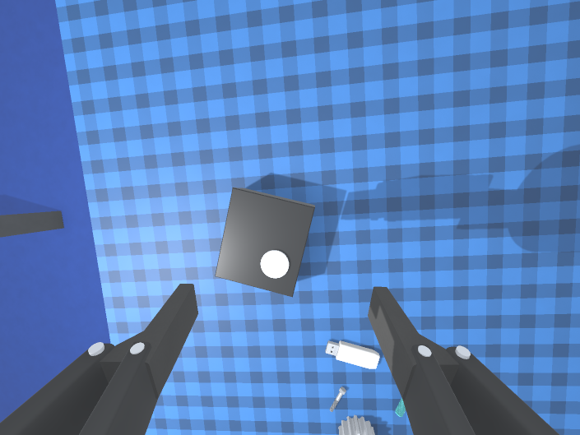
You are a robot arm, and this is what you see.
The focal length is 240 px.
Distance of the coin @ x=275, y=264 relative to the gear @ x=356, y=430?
Estimated: 200 millimetres.
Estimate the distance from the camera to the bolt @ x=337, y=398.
That's 253 millimetres.
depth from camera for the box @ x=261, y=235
209 millimetres from the camera.
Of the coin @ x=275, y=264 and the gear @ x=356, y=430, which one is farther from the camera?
The gear is more distant.
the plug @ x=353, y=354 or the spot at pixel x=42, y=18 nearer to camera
The plug @ x=353, y=354, it seems.
